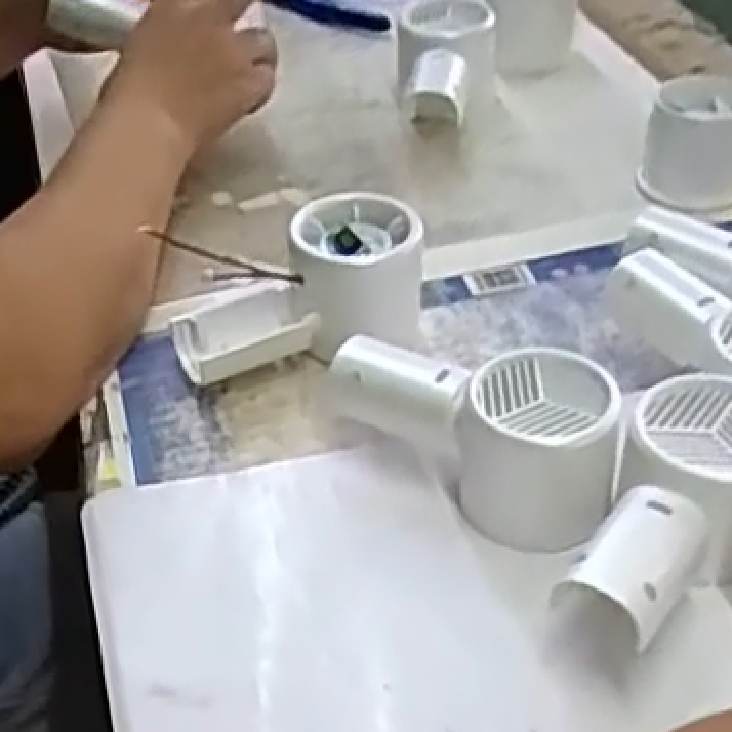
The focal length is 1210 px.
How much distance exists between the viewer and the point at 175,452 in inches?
19.69

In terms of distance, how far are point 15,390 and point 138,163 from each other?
0.16 metres

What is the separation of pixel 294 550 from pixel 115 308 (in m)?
0.14

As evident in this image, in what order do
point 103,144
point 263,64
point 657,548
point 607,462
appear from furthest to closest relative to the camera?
point 263,64 → point 103,144 → point 607,462 → point 657,548

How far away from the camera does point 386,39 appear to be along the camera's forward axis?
81.3 cm

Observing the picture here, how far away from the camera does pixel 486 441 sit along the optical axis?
0.45 m

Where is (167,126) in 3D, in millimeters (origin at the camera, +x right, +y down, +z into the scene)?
(-100, -120, 614)

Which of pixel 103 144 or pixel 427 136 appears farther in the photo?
pixel 427 136

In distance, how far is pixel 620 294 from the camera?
1.703ft

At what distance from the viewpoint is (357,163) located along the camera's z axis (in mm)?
688

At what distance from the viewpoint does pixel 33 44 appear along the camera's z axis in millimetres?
728

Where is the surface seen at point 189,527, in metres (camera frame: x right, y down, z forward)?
(-0.068, 0.063, 0.465)

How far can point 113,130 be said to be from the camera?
2.009 ft

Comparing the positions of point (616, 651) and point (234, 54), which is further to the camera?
point (234, 54)

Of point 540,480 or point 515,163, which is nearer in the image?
point 540,480

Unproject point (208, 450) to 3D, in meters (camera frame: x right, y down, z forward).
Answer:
(-0.066, 0.035, 0.505)

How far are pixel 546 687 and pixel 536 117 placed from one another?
414 mm

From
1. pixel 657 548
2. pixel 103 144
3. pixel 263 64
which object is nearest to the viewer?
pixel 657 548

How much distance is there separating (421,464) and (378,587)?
0.195 feet

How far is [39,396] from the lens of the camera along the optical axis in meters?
0.47

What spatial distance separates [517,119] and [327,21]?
0.669ft

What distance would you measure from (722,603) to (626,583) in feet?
0.22

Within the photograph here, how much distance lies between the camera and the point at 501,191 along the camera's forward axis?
65.0 centimetres
